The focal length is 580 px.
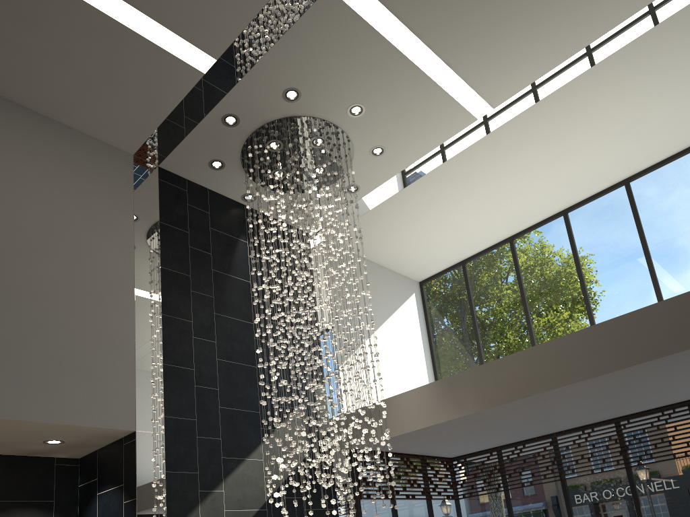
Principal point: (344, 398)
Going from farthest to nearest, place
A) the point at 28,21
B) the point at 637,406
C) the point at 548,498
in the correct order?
1. the point at 548,498
2. the point at 637,406
3. the point at 28,21

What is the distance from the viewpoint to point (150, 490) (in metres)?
5.48

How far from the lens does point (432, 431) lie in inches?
277

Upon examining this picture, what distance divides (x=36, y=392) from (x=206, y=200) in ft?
10.7

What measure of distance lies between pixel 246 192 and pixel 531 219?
421 centimetres

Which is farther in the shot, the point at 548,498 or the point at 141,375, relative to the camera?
the point at 548,498

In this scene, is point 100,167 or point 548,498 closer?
point 100,167

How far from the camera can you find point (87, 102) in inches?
223

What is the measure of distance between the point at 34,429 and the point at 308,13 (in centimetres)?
433

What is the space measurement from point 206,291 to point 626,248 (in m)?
5.50

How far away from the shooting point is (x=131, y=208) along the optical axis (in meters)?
6.19

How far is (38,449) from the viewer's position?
228 inches

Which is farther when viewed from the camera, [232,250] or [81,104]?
[232,250]

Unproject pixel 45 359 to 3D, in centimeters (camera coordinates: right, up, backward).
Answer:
(-263, 34, -510)

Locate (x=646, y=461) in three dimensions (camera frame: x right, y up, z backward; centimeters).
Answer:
(376, -79, -724)

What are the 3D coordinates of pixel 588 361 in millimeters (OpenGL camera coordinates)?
(2332, 353, -5564)

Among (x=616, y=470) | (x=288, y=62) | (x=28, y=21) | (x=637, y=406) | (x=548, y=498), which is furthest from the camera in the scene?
(x=548, y=498)

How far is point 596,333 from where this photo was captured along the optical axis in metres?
5.55

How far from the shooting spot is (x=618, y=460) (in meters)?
7.39

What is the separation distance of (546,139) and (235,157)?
3.67 meters

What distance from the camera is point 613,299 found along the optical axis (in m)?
7.78

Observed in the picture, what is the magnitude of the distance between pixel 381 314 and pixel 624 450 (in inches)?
155

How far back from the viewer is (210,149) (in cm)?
646
